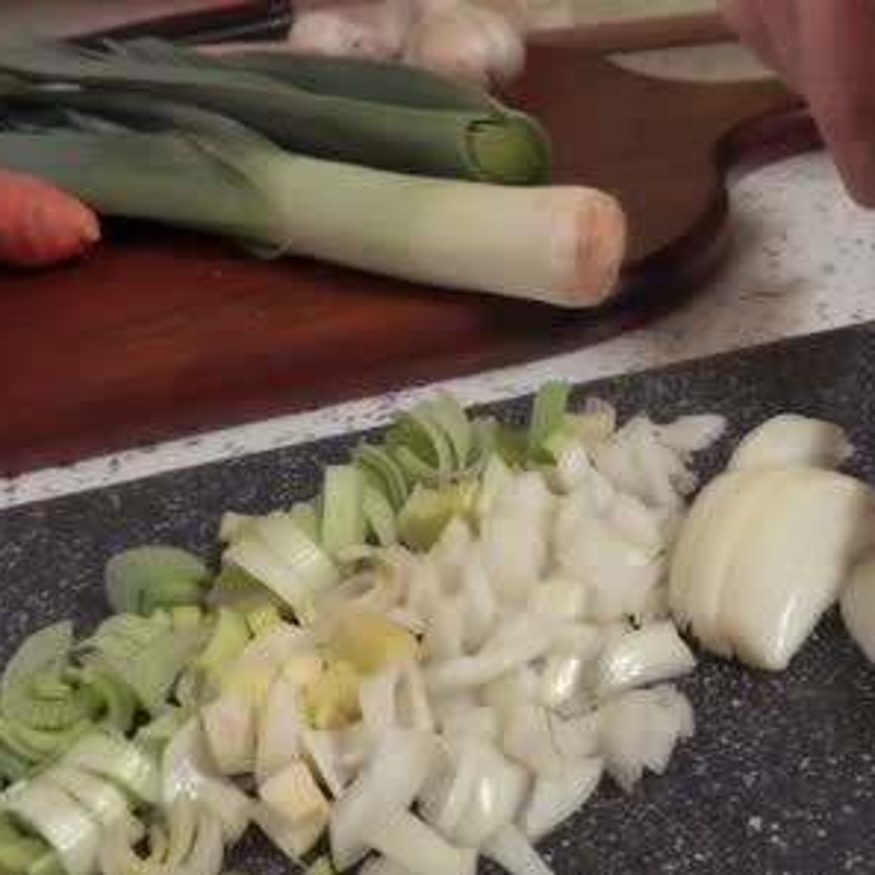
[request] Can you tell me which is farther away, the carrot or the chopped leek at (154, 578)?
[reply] the carrot
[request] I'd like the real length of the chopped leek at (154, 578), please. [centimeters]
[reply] approximately 3.1 centimeters
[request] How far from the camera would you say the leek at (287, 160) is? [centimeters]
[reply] approximately 92.6 centimeters
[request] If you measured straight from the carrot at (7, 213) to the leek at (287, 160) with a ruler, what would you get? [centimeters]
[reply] approximately 10.3 centimeters
